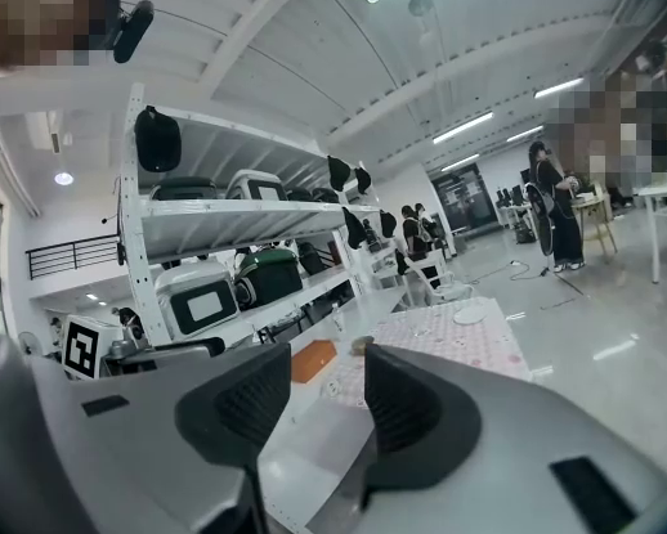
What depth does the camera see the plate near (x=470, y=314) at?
roughly 811 millimeters
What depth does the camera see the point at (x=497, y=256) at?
roughly 3253 millimeters
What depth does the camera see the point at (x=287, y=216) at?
roughly 1102 millimeters
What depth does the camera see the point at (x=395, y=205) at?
roughly 5096 millimeters
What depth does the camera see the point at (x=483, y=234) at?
roughly 4674 millimeters
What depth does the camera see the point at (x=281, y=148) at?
roughly 1024 millimeters
